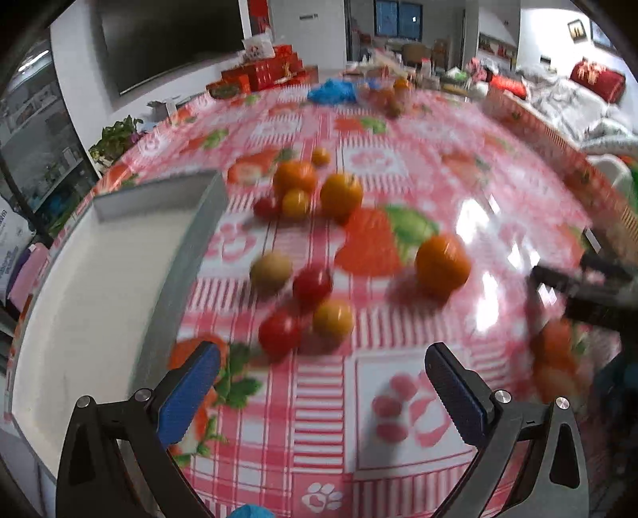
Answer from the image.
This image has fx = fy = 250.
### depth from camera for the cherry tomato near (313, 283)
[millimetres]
142 millimetres.

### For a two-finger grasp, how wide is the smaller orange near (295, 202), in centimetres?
2.2 centimetres.

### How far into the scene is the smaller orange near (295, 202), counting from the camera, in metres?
0.185 metres.

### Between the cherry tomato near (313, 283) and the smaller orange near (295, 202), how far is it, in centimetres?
7.6 centimetres.

